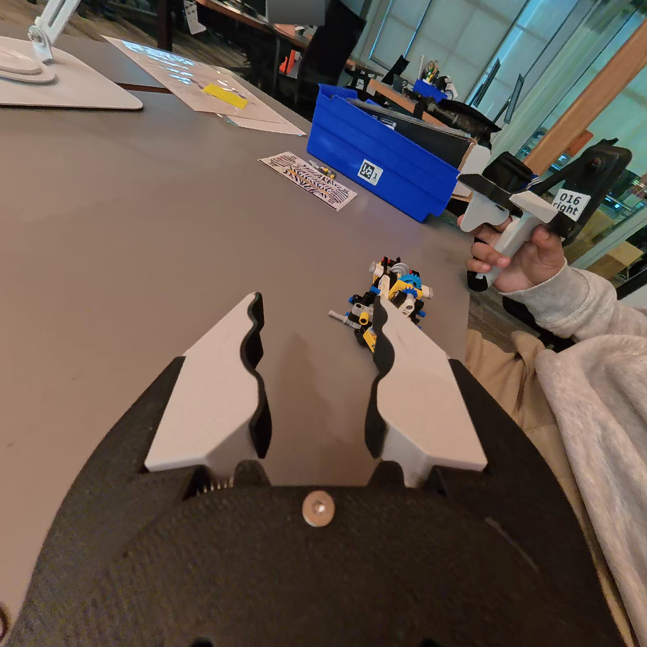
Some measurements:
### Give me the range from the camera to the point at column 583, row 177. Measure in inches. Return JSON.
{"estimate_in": 13}

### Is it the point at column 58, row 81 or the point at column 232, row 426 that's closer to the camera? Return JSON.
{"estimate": "point at column 232, row 426"}

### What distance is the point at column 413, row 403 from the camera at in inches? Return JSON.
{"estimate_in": 3}

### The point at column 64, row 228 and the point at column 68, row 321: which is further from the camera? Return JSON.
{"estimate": "point at column 64, row 228"}

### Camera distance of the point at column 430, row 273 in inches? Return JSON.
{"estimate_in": 16}

